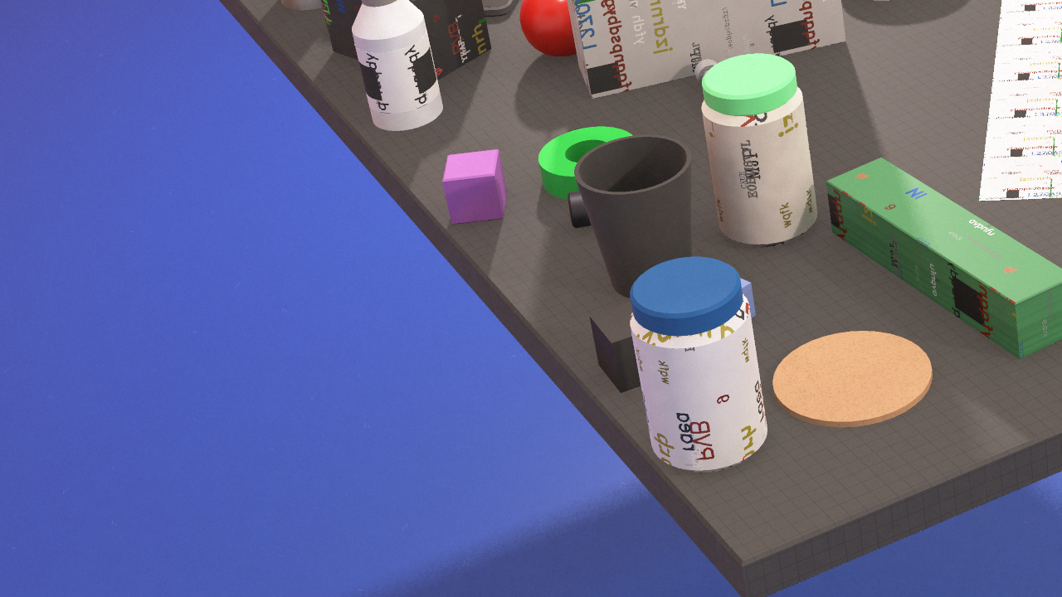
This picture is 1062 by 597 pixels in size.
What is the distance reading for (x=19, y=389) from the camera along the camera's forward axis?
2.898 m

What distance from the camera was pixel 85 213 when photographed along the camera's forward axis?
10.658ft

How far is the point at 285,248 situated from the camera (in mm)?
3075

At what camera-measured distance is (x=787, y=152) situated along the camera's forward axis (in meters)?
1.544

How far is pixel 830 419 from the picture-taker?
4.601ft

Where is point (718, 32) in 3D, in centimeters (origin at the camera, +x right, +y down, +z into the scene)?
(13.8, -19.5, 178.8)

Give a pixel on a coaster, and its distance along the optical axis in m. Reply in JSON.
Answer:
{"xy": [852, 379], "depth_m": 1.433}

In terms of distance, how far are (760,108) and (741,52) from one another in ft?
0.925

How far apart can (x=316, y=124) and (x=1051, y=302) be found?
6.688 feet

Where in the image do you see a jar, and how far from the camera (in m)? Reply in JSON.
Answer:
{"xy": [697, 364], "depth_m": 1.340}

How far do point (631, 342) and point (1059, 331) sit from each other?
252 millimetres

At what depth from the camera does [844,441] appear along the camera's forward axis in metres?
1.389

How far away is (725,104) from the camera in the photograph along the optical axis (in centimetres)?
152.9

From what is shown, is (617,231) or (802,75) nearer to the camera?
(617,231)

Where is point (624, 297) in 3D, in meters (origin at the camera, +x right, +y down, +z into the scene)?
(0.060, -0.001, 1.561)

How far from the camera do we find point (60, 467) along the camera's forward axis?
107.89 inches

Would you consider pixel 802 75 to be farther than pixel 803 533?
Yes

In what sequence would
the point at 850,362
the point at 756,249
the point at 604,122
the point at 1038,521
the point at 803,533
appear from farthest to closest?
the point at 1038,521 → the point at 604,122 → the point at 756,249 → the point at 850,362 → the point at 803,533

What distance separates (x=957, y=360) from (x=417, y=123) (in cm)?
52.8
